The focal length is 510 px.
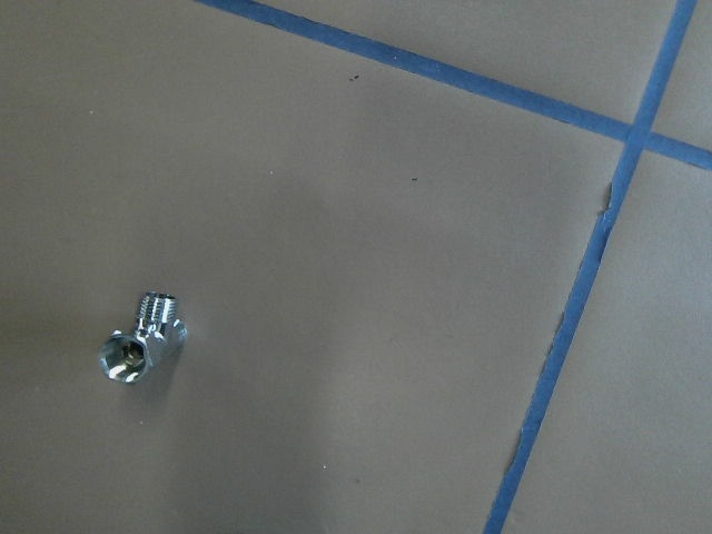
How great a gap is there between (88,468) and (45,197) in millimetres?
161

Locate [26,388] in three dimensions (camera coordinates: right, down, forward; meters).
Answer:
(-0.195, 0.073, 0.302)

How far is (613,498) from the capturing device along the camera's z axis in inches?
11.86

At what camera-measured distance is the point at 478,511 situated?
0.303 metres

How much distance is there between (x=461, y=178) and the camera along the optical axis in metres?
0.288

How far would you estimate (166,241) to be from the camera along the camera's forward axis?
29.4cm

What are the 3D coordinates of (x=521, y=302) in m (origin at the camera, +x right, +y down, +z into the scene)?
(0.093, 0.021, 0.293)

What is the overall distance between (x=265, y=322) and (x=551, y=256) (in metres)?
0.167

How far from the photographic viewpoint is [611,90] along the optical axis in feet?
0.929

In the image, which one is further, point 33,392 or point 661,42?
point 33,392

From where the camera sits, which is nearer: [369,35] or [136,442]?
[369,35]

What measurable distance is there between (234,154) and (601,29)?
21.4 cm

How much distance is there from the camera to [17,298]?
29.8 centimetres

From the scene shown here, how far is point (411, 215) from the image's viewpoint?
29.0 cm

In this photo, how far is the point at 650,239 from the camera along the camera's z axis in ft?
0.949

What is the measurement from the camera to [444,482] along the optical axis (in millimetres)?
302

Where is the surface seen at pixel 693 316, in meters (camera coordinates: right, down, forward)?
(0.192, 0.029, 0.292)

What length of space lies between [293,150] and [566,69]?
0.517 ft

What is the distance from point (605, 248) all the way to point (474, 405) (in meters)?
0.116

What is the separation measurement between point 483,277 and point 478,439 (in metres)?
0.095
